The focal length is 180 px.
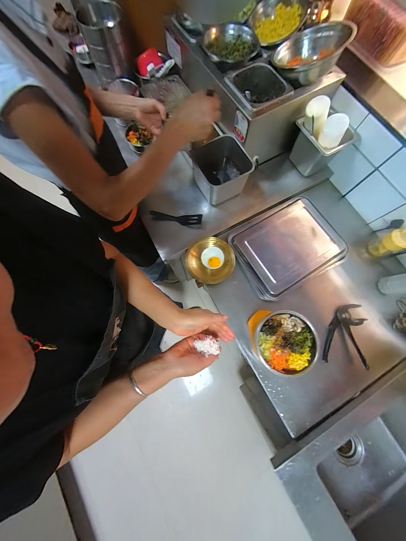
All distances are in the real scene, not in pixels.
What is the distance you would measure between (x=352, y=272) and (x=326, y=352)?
36.3 cm

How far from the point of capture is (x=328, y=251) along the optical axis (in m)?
0.66

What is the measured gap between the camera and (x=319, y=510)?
1.574 ft

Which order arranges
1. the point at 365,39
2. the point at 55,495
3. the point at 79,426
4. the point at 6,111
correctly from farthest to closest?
the point at 55,495 > the point at 365,39 > the point at 79,426 > the point at 6,111

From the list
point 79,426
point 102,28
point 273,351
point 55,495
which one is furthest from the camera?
point 55,495

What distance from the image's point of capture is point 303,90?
0.56 m

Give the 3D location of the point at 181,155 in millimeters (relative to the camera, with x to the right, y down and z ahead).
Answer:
(-88, -478, 750)

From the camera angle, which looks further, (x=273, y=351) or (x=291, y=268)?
(x=291, y=268)

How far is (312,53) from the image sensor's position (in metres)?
0.59

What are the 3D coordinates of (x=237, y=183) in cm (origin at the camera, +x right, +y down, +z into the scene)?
(11.7, -28.9, 60.1)

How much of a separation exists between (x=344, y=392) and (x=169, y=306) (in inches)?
25.14

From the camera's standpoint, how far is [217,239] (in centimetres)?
67.7

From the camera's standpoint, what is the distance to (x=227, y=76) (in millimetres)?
577

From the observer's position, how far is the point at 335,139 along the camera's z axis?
1.890ft

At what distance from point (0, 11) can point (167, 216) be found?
1.590 feet

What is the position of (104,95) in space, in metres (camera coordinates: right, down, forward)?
(-0.281, -0.500, 0.514)

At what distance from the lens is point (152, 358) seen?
1.230 ft

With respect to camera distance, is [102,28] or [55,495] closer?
[102,28]

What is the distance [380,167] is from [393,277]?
1.240 ft

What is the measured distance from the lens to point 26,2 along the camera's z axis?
26.4 centimetres

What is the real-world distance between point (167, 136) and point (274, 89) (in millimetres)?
504

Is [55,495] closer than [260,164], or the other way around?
[260,164]

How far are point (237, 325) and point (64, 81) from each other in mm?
739
